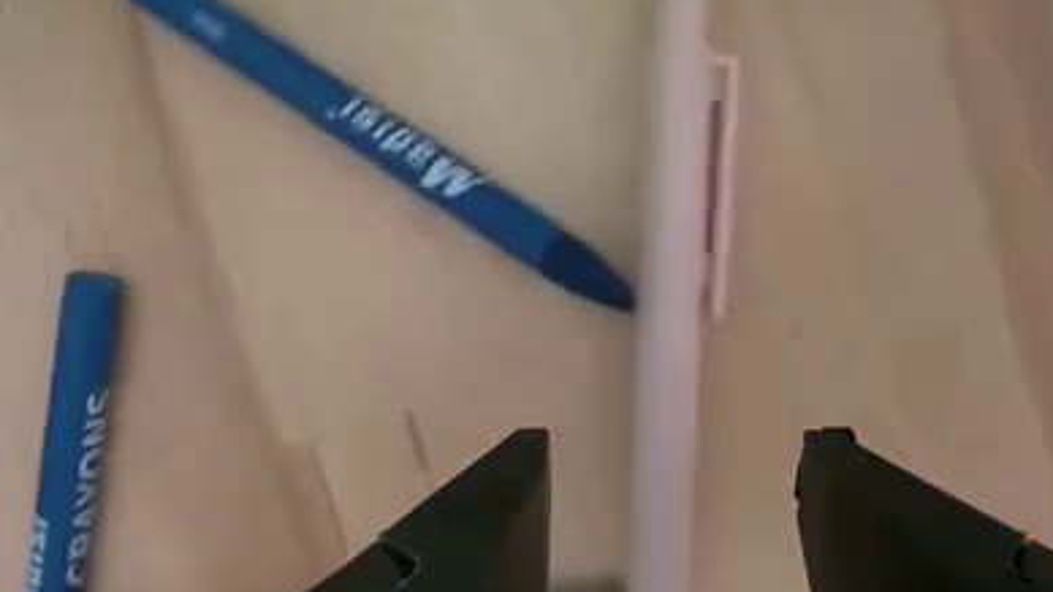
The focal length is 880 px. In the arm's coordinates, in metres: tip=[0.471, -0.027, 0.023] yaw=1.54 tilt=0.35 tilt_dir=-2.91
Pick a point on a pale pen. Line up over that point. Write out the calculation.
Pale pen: at (677, 335)
Going straight down, the gripper lands at: (687, 433)
Gap right in the picture ≈ -0.001 m
Gap up in the picture ≈ 0.015 m
Picture right, in the arm's axes = (cos(yaw), sin(yaw)) = (cos(1.54), sin(1.54)) = (0.031, 1.000)
Picture up, in the arm's axes = (-sin(yaw), cos(yaw)) = (-1.000, 0.031)
Move = gap right * picture right + gap up * picture up = -0.001 * (0.031, 1.000) + 0.015 * (-1.000, 0.031) = (-0.015, -0.001) m
Target = tip + move = (0.471, -0.027) + (-0.015, -0.001) = (0.456, -0.028) m
Distance to move = sqrt((-0.015)^2 + (-0.001)^2) = 0.015 m
Already lined up (within 0.02 m)? 0.015 < 0.02, so yes
